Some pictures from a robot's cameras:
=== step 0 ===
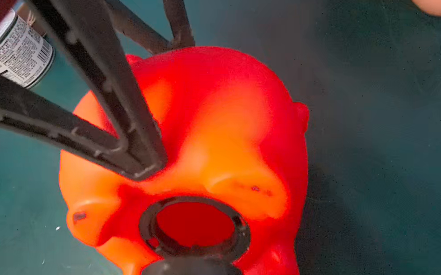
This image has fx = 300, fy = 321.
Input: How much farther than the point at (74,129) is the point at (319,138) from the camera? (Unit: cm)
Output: 11 cm.
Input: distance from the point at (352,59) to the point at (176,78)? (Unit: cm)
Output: It's about 15 cm.
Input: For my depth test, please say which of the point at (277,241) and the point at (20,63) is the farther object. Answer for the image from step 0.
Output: The point at (20,63) is the farther one.
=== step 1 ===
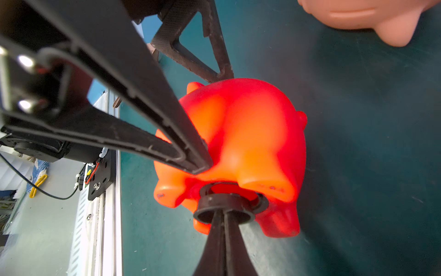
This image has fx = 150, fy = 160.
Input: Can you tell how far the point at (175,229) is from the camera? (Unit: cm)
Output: Somewhere near 19 cm.
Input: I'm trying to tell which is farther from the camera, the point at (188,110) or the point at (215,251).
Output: My answer is the point at (188,110).
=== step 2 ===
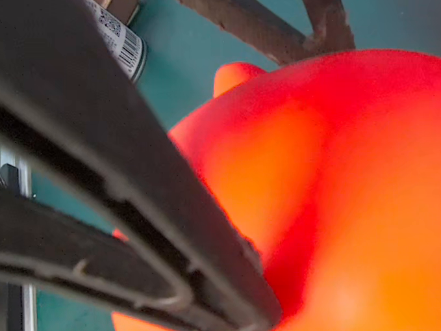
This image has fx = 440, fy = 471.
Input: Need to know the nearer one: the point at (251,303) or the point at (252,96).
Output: Should be the point at (251,303).
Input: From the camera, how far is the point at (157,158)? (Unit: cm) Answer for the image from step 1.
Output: 7 cm, roughly.
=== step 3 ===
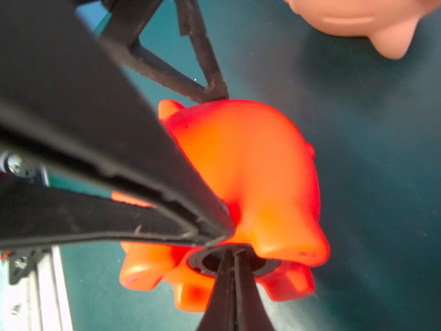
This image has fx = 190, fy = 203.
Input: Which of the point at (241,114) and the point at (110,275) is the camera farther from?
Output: Looks like the point at (110,275).
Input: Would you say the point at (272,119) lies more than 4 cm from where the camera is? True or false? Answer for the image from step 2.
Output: true
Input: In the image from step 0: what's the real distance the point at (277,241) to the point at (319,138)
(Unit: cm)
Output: I'd say 9 cm.
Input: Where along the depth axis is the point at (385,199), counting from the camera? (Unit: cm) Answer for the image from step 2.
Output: Its depth is about 7 cm.
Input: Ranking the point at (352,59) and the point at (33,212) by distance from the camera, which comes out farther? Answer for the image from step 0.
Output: It's the point at (33,212).
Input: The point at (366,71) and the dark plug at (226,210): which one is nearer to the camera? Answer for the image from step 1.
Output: Looks like the dark plug at (226,210).
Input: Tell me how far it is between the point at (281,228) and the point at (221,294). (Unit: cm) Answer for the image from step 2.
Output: 2 cm
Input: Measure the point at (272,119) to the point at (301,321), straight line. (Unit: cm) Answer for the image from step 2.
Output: Straight line: 4 cm.
